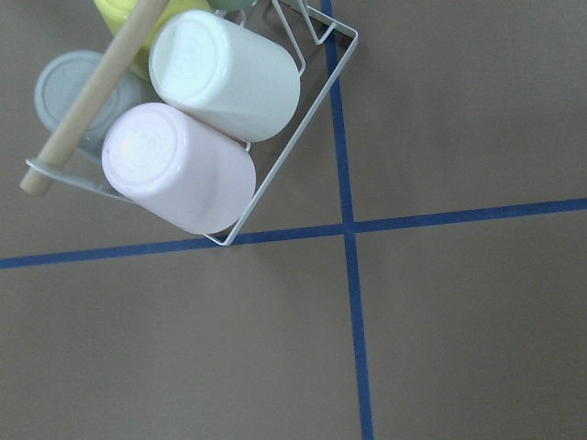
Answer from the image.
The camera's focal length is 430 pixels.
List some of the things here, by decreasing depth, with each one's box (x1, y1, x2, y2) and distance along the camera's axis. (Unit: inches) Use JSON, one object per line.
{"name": "gray cup", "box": [34, 50, 160, 163], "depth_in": 9.6}
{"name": "white cup", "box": [102, 103, 256, 234], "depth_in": 9.4}
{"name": "white cup", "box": [150, 10, 300, 142], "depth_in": 9.4}

